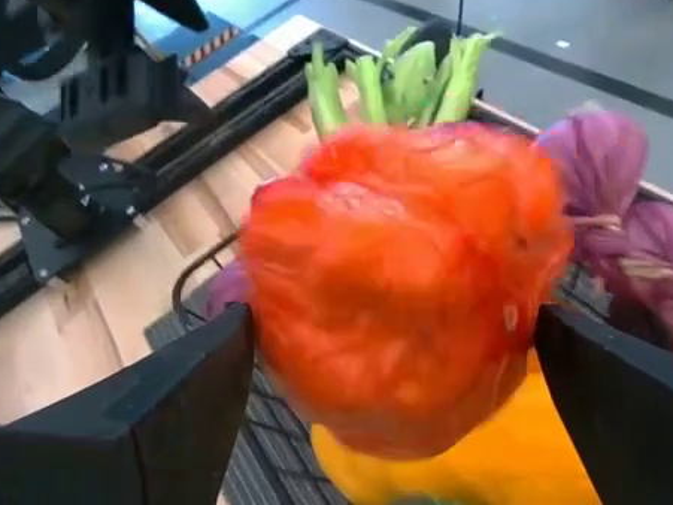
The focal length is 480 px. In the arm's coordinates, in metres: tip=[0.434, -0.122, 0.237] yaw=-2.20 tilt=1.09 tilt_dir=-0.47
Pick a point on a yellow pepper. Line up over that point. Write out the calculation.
Yellow pepper: at (514, 465)
Where the gripper would land: (402, 321)
Error right in the picture ≈ 0.018 m
Error up in the picture ≈ -0.006 m
Picture right, in the arm's axes = (cos(yaw), sin(yaw)) = (cos(-2.20), sin(-2.20)) = (-0.589, -0.808)
Picture up, in the arm's axes = (-sin(yaw), cos(yaw)) = (0.808, -0.589)
Move = error right × picture right + error up × picture up = 0.018 × (-0.589, -0.808) + (-0.006) × (0.808, -0.589) = (-0.015, -0.011) m
Target = tip + move = (0.434, -0.122) + (-0.015, -0.011) = (0.419, -0.133) m
Distance to move = √((-0.015)² + (-0.011)²) = 0.019 m
Lined up before moving (within 0.02 m)? 0.019 < 0.02, so yes
